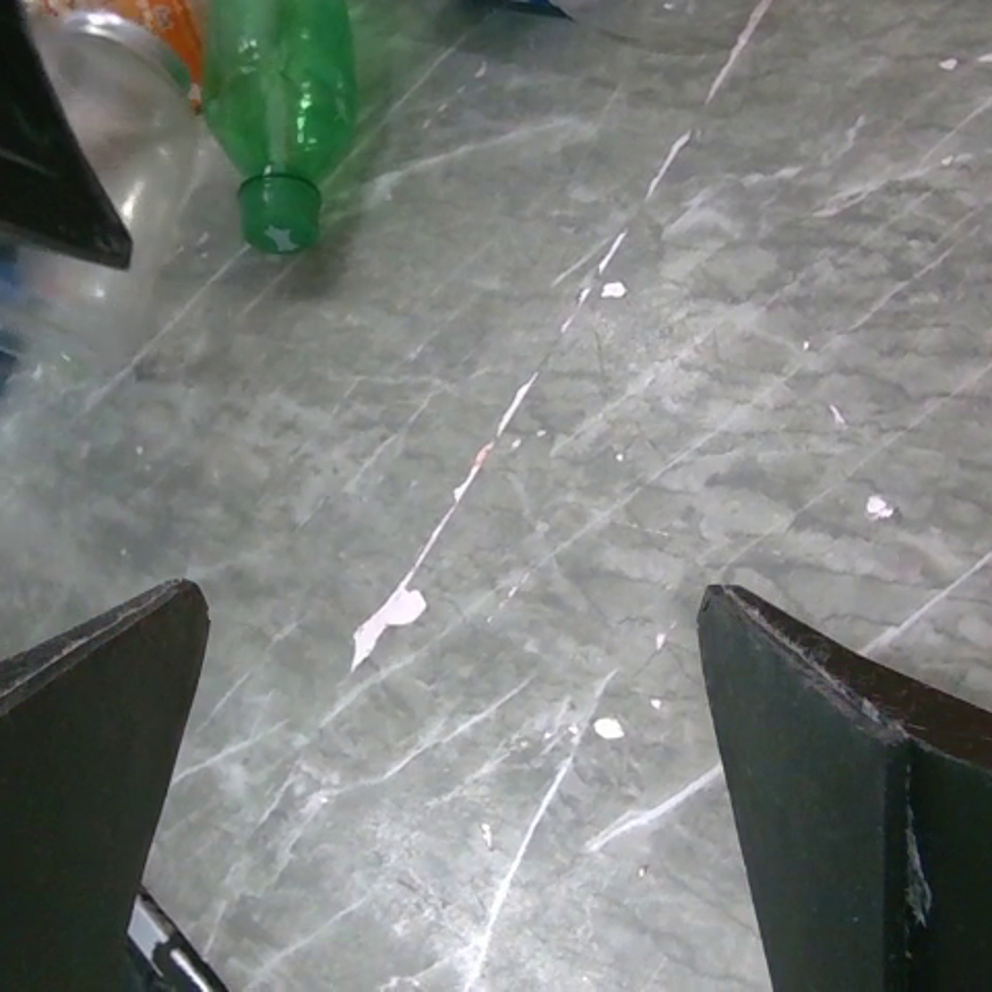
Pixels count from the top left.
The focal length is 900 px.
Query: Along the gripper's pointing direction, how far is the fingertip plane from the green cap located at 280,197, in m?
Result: About 0.223 m, forward only.
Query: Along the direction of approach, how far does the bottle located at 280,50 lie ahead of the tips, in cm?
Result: Roughly 27.9 cm.
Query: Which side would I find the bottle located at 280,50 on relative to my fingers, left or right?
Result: Left, judging by the image.
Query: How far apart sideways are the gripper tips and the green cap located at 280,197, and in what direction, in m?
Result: Just about 0.074 m to the left.
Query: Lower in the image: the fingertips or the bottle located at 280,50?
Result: The fingertips are lower in the image.
